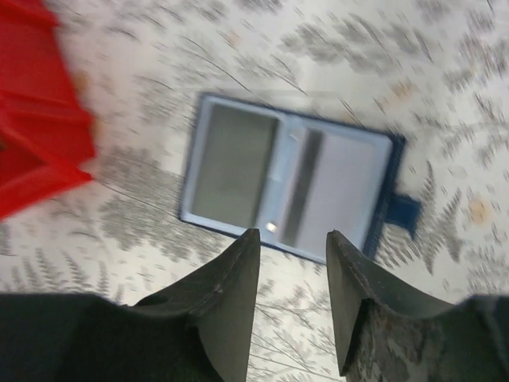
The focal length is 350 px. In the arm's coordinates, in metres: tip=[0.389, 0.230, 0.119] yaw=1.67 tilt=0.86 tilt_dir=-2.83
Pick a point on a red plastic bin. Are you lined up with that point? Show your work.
Red plastic bin: at (29, 109)
Going straight down, the gripper lands at: (327, 214)
Error right in the image ≈ -0.200 m
Error up in the image ≈ 0.075 m
Image right, in the arm's axes = (cos(yaw), sin(yaw)) = (cos(1.67), sin(1.67)) = (-0.099, 0.995)
Image up, in the arm's axes = (-sin(yaw), cos(yaw)) = (-0.995, -0.099)
Move = error right × image right + error up × image up = -0.200 × (-0.099, 0.995) + 0.075 × (-0.995, -0.099) = (-0.055, -0.206) m
New position = tip + move = (0.389, 0.230) + (-0.055, -0.206) = (0.334, 0.024) m
Length of the move = √((-0.055)² + (-0.206)²) = 0.213 m
Lined up (within 0.02 m)? 0.213 ≥ 0.02, so no
